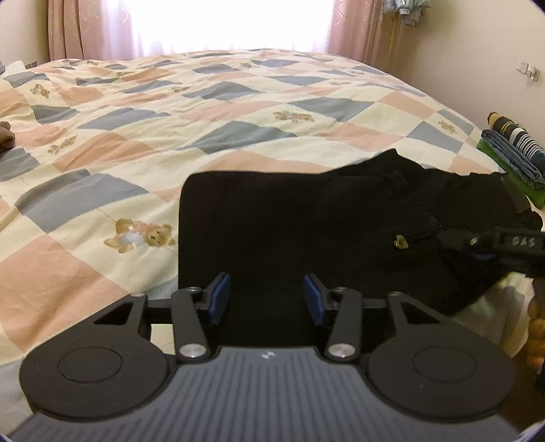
Input: From where this photo was taken, how far away is the spot at (407, 22)? [centimeters]
Output: 126.5
Input: Say which is nearer to the lens: the black garment at (306, 238) or the spot at (395, 96).
Output: black garment at (306, 238)
Input: Could you check if the patchwork quilt at (136, 135) is closer to the camera than 20 centimetres? Yes or no?
Output: no
Input: Is distance camera to the spot at (344, 184) smaller than 60 centimetres? Yes or no?
Output: yes
Input: What's the depth to the spot at (119, 234)? [centimeters]
Output: 22.8
Input: Which one is more distant from the lens: the spot at (349, 98) or the spot at (457, 107)?
Output: spot at (457, 107)
Input: In this picture, how far from the camera is the spot at (158, 273)? [centimeters]
Output: 21.1
